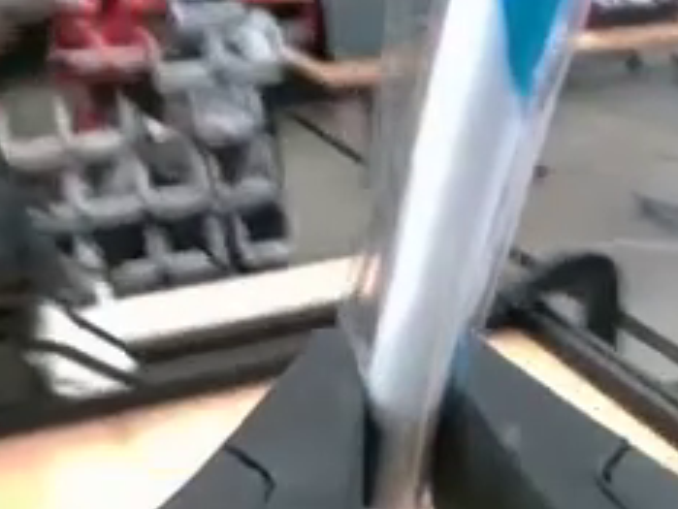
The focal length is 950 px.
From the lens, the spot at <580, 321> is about 69 cm away.
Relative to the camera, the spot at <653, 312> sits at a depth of 264 cm.
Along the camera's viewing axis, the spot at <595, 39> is 244 cm out.
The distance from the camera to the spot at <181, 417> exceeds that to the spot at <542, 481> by 54 cm.
